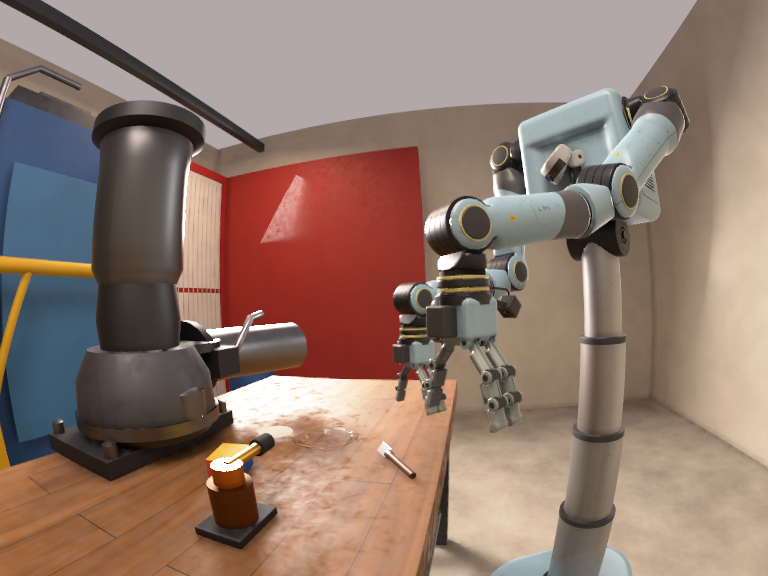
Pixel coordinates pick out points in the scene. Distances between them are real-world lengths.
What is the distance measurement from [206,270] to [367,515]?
3764 mm

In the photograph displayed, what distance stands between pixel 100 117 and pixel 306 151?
11.529ft

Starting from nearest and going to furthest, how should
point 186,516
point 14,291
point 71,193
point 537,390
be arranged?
point 186,516, point 14,291, point 71,193, point 537,390

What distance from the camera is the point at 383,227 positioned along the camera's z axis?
11.873 feet

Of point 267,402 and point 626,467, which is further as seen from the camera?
point 626,467

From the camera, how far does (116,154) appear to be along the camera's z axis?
0.70 metres

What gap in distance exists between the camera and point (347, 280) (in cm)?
369.2

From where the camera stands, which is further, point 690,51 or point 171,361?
point 690,51

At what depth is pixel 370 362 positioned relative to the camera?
11.876 ft

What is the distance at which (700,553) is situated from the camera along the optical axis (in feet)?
2.84

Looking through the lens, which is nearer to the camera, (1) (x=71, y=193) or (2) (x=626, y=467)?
(1) (x=71, y=193)

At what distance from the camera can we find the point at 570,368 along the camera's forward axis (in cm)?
329.8

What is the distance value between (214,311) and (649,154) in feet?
13.52

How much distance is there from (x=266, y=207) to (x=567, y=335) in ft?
11.36

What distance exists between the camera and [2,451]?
0.81 m

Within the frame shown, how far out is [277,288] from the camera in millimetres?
3873

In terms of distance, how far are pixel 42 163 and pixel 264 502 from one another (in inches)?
76.27

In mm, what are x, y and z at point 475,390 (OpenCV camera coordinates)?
(911, 1021, 3513)

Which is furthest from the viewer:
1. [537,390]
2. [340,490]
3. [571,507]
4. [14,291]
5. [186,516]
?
[537,390]

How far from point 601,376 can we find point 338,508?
0.64 meters

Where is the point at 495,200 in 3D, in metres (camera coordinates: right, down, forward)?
(0.135, -0.106, 0.427)

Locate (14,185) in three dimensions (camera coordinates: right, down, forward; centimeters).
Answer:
(-171.0, -47.4, 105.0)

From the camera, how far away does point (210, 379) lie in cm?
87.7
